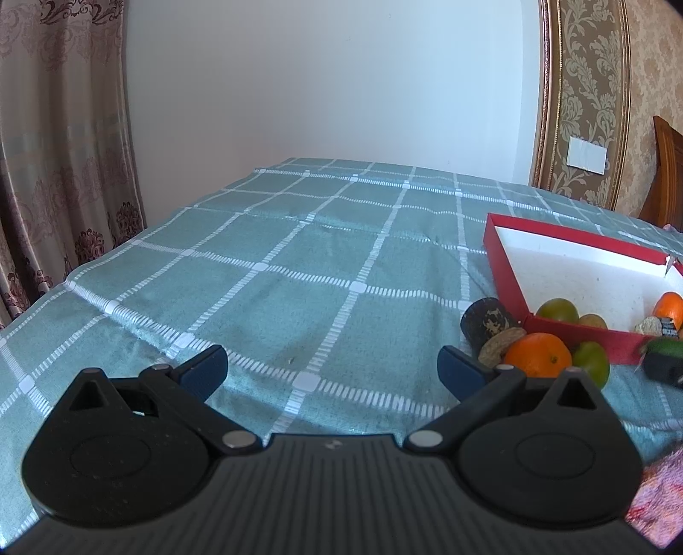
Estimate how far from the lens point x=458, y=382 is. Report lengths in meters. 0.111m
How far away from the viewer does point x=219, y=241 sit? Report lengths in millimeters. 309mm
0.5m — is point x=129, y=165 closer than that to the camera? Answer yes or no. no
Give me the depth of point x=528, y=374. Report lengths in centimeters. 13.0cm
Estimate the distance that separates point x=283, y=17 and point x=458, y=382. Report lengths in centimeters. 88.6cm
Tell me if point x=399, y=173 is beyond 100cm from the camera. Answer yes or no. no
